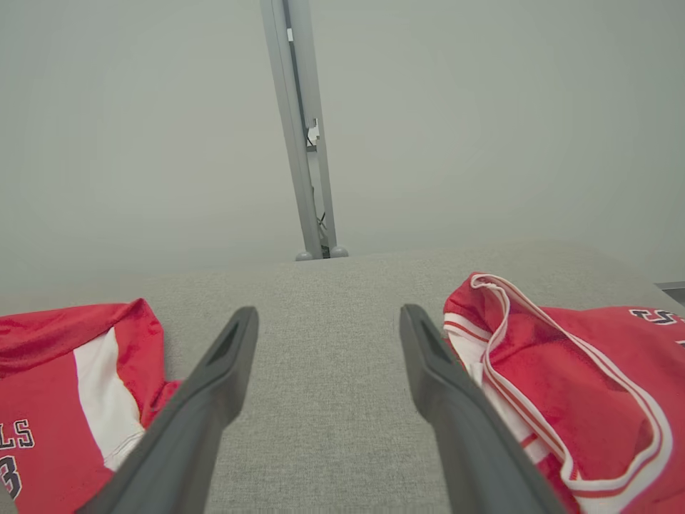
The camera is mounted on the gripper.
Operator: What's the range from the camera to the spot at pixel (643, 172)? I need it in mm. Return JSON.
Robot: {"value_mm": 720}
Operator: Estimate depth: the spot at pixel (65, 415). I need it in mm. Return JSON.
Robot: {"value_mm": 234}
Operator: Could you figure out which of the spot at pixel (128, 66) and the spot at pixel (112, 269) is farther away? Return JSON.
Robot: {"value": "spot at pixel (112, 269)"}
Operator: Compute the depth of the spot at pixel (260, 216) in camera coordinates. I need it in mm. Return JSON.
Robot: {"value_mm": 746}
